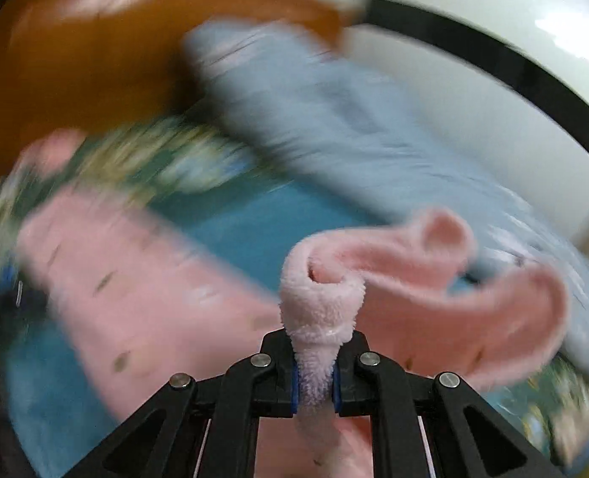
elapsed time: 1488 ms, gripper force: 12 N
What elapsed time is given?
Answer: The elapsed time given is 1488 ms.
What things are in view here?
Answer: A black two-fingered gripper, a pink piece of fabric, teal and grey-blue bedding with a floral pattern, and a brown surface at the top left are in view.
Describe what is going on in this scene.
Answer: A black gripper is holding up part of a soft pink piece of cloth. The rest of the cloth is spread over teal and grey-blue bedding with a floral pattern. The background is blurry, with a brown surface at the top left and a pale area at the top right.
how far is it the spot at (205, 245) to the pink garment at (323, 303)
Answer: 34.5 cm
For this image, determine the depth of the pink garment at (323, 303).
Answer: 8.0 cm
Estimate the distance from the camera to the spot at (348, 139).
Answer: 64.8 cm
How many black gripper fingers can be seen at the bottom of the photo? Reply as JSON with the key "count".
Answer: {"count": 2}
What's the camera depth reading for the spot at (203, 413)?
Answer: 6.2 cm
